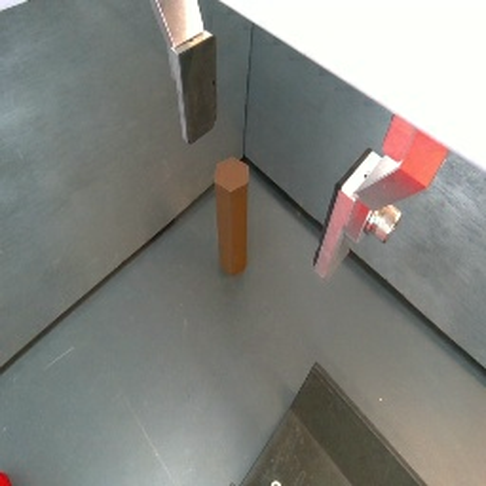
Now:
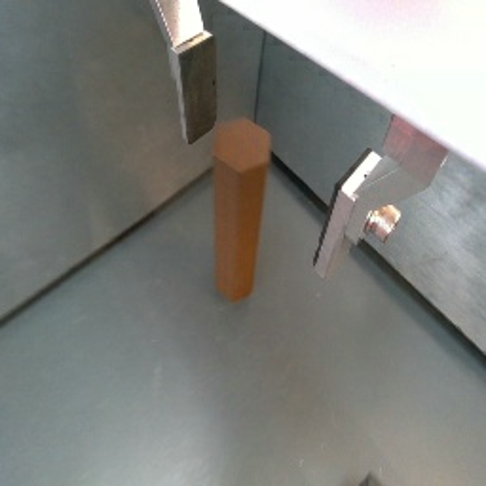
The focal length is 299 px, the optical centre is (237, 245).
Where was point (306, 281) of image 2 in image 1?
[284, 258]
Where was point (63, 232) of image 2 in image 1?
[116, 238]
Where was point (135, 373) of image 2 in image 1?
[171, 325]
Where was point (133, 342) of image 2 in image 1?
[168, 307]
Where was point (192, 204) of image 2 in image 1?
[201, 211]
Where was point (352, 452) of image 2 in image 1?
[313, 362]
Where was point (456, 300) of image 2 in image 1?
[384, 261]
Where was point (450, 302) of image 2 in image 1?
[381, 263]
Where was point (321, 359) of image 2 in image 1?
[294, 308]
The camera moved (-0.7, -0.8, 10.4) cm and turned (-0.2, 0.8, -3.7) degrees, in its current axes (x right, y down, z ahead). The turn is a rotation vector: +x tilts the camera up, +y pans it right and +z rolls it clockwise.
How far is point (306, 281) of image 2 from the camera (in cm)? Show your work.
Match in image 1: (284, 258)
Lens distortion: small, but non-square pixels can throw off triangulation
Depth: about 23.8 cm
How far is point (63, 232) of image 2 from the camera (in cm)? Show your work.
Match in image 1: (116, 238)
Lens distortion: small
With the camera's turn undone = (116, 238) rotated by (0.2, -0.8, 3.7) degrees = (112, 229)
Shift in x = 112 - 63 = 49 px
Pixels from centre = 112 - 237 = -125 px
Depth = (focal length * move right - pixels from centre * move ahead) / shift = (299 * (-0.7) - (-125) * 10.4) / 49 = (-209.3 - (-1300)) / 49 = 1090.7 / 49 = 22.3 cm
